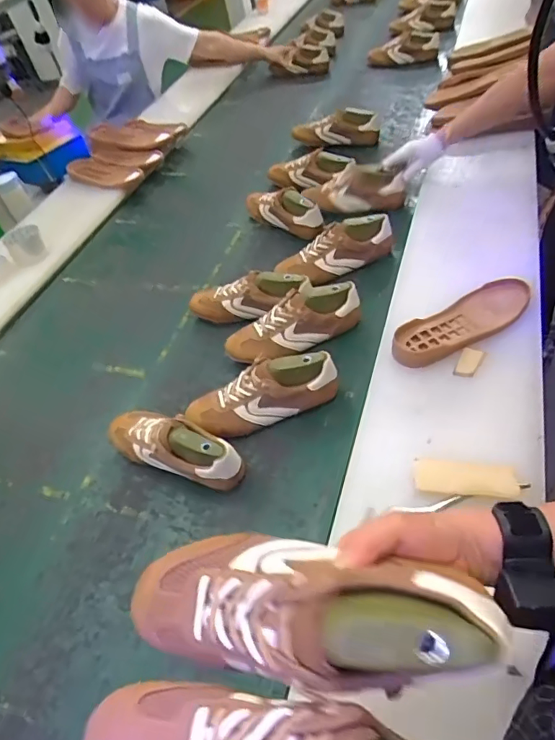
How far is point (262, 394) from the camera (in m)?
0.774
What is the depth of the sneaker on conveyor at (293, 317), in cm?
91.8
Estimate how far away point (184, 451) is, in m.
0.752
